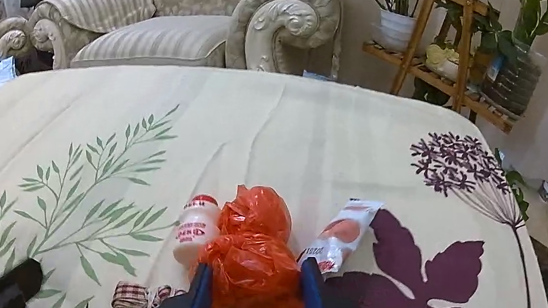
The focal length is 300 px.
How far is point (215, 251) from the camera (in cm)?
12.3
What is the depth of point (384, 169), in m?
0.220
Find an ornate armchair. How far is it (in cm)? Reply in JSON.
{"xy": [213, 3], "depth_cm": 126.5}
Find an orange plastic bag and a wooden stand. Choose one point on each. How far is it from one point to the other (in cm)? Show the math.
Orange plastic bag: pixel (253, 264), depth: about 11.4 cm
Wooden stand: pixel (465, 47), depth: about 59.5 cm
Gap across the image: about 70.7 cm
Depth gap = 59.5 - 11.4 = 48.1 cm
Distance = sqrt(gap across the image^2 + depth gap^2) = sqrt(70.7^2 + 48.1^2) = 85.5 cm
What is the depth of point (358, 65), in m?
1.337
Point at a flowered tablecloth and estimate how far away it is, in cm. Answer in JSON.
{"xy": [104, 121], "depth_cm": 26.9}
